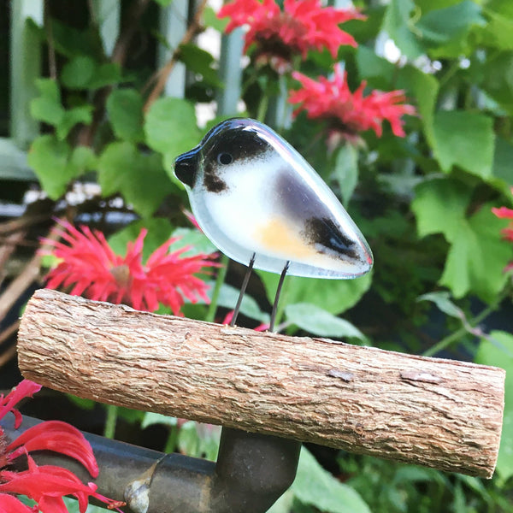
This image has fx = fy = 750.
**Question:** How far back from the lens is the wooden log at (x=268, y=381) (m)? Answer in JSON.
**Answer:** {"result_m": 0.198}

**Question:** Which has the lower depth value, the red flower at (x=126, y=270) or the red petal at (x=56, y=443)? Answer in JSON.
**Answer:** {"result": "red petal"}

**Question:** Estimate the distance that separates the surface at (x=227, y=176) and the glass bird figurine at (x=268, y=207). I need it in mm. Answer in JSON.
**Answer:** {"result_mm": 14}

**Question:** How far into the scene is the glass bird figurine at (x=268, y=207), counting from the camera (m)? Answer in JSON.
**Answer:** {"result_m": 0.206}

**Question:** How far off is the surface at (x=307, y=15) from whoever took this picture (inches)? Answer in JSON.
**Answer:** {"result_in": 14.0}

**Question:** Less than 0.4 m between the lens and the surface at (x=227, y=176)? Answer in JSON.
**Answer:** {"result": true}

